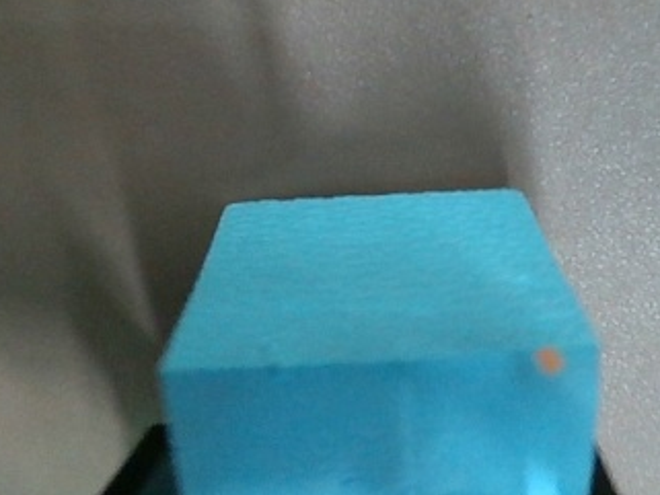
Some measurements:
When you look at this picture and think about how far things are from the camera, which would you say is nearer, the spot at pixel column 89, row 177 or the spot at pixel column 383, row 454?
the spot at pixel column 383, row 454
does the spot at pixel column 379, row 290 sit further than 300 mm away from the lens
no
Which of the spot at pixel column 327, row 381 or the spot at pixel column 611, row 346 is the shorter distance from the camera?
the spot at pixel column 327, row 381
How far off is the spot at pixel column 319, row 97 from whoever took this picture, in millimetres?
157 mm
Find the distance between the spot at pixel column 383, row 454 and the spot at pixel column 83, row 120. I need it in millimetres.
89 mm
What's the distance to the spot at pixel column 83, row 120 from the camera position, in millimetres?
161 mm
Distance from the spot at pixel column 611, row 346 to the spot at pixel column 379, row 290, in millimetres?
72 mm
Not the pixel distance, the real one: how far is the spot at pixel column 319, row 97 from the spot at pixel column 89, row 177, in millimetres?
49 mm
